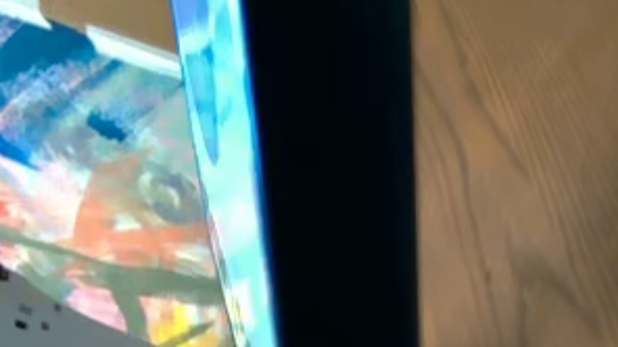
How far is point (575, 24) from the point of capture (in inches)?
20.37

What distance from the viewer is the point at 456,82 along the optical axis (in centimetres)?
65.4

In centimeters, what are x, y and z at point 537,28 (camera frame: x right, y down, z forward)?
(18.8, -11.8, 55.9)

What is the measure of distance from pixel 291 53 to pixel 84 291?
1.27 m

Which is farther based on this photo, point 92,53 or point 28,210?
point 28,210

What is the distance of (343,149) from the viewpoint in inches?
1.54

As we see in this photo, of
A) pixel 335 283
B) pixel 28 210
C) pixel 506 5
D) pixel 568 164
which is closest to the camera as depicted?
pixel 335 283

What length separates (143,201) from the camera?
1.10m

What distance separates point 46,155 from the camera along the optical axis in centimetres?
102.4

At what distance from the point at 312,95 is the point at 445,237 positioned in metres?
0.57

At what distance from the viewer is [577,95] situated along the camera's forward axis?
491 millimetres

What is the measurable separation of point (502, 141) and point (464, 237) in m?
0.09

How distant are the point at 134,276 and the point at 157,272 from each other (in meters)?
0.04

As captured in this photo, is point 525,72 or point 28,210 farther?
point 28,210

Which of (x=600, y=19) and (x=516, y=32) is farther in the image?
(x=516, y=32)

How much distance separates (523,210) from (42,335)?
344 mm

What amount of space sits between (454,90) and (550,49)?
0.13m

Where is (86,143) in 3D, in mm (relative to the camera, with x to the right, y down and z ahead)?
(-330, -44, 1016)

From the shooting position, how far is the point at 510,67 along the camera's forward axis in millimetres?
579

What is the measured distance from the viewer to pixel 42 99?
0.96 metres

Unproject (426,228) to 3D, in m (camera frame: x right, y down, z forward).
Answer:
(0.110, 0.052, 0.625)

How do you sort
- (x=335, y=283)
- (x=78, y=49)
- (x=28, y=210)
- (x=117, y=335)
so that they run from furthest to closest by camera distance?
(x=28, y=210) > (x=78, y=49) > (x=117, y=335) > (x=335, y=283)

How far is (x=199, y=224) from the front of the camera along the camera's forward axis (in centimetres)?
114.3
